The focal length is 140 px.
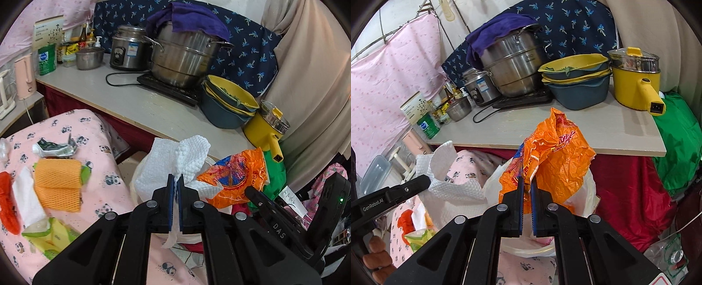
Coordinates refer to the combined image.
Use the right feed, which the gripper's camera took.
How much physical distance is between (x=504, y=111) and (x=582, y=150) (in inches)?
21.25

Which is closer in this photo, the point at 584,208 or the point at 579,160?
the point at 579,160

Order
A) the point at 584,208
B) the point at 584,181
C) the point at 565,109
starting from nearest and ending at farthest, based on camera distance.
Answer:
1. the point at 584,208
2. the point at 584,181
3. the point at 565,109

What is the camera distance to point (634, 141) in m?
0.230

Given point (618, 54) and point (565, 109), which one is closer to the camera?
point (618, 54)

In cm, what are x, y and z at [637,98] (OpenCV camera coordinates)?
(30.5, -13.4, 26.5)

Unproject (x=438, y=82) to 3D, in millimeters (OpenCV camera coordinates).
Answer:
(-884, -636, 1023)

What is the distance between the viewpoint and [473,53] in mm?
424

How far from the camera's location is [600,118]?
32.8 cm

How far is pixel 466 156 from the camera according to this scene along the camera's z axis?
0.500 m

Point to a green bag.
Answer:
[680,149]

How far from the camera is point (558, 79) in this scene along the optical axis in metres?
0.328

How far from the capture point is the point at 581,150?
0.400 ft

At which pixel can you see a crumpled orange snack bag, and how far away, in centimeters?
[555, 153], 12.4 centimeters

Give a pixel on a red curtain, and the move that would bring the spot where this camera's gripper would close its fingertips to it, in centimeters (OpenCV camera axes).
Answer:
[625,186], offset (35.4, 10.6, 25.5)

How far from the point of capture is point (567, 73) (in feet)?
0.937

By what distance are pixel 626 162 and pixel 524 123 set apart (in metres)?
0.366

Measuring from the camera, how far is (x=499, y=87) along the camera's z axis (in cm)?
54.7

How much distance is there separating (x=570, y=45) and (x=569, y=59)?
0.287 meters

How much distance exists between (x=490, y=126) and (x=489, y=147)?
0.400ft
